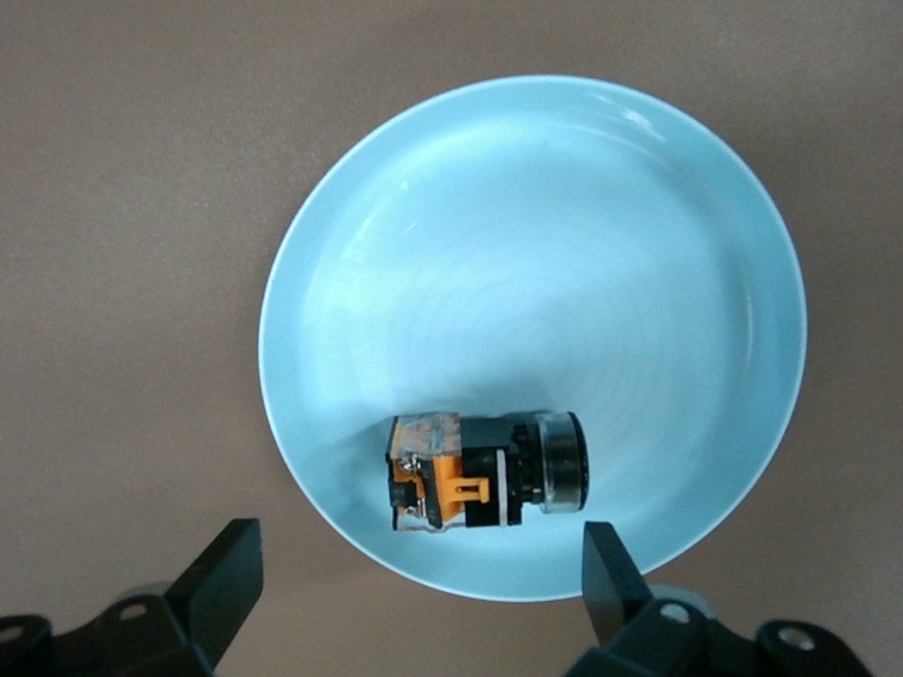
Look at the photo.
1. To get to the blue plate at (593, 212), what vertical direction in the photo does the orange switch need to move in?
up
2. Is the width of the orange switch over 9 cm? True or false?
false
